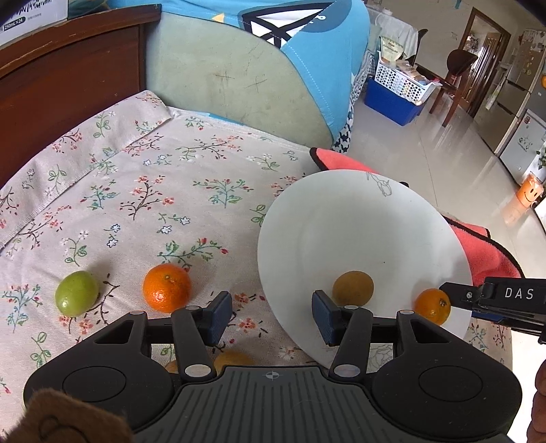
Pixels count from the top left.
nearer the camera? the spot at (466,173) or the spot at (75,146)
The spot at (75,146)

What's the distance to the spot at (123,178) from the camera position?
22.9 cm

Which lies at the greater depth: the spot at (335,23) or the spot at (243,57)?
The spot at (243,57)

